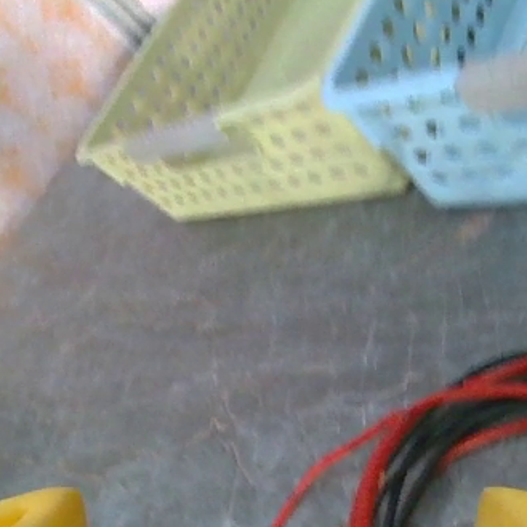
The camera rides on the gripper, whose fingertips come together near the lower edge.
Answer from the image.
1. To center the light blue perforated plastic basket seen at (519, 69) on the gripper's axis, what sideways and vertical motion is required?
Right: 6.8 cm; up: 4.9 cm.
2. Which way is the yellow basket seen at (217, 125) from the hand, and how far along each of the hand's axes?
Left: 2.9 cm; up: 1.0 cm; forward: 22.5 cm.
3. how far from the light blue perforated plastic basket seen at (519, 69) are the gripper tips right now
14.5 cm.
